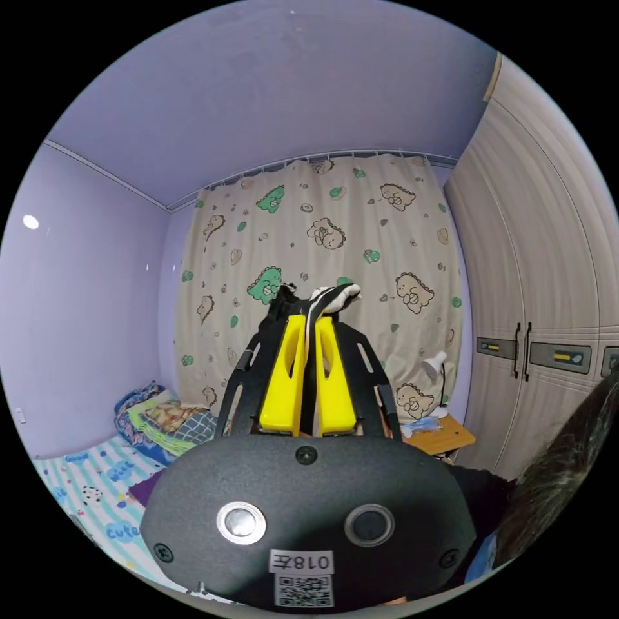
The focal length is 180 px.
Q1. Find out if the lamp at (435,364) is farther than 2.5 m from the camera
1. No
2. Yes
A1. 1

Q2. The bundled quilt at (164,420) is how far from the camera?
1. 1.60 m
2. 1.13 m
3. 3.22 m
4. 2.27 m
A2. 2

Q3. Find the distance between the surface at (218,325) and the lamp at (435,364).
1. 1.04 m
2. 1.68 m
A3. 2

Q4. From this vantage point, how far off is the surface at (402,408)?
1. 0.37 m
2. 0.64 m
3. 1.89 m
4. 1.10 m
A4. 4

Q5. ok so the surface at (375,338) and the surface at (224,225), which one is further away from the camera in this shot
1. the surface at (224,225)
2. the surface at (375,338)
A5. 1

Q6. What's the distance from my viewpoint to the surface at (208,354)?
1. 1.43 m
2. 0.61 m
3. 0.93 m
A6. 1

